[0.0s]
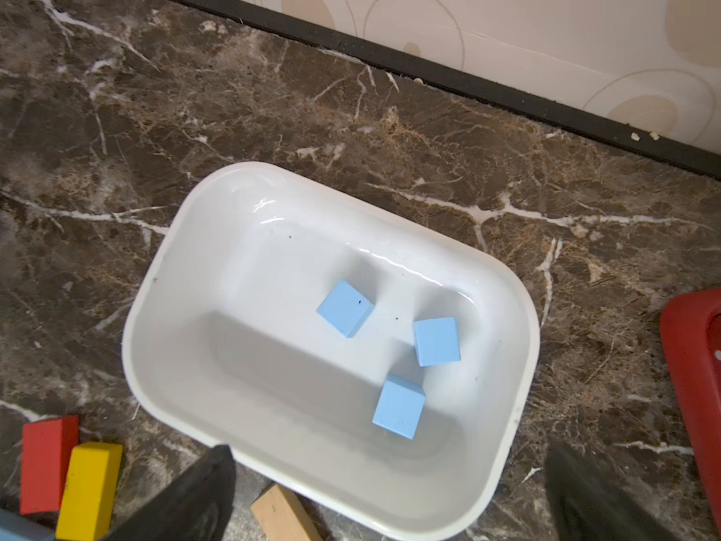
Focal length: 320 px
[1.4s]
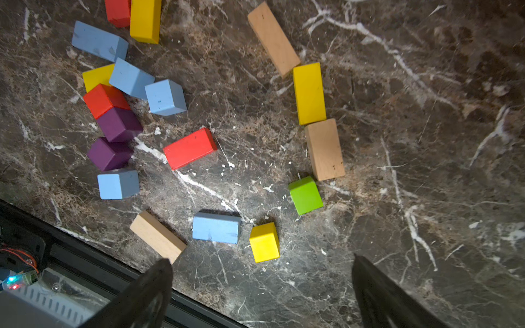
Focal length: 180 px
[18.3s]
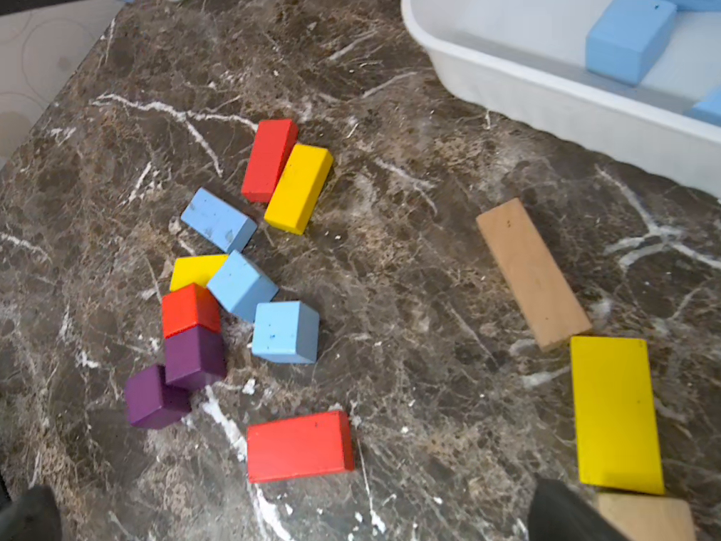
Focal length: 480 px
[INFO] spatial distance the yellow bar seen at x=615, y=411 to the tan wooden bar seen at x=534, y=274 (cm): 7
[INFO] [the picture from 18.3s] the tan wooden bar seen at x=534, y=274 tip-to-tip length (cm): 7
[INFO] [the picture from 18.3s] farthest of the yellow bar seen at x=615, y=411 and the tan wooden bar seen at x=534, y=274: tan wooden bar
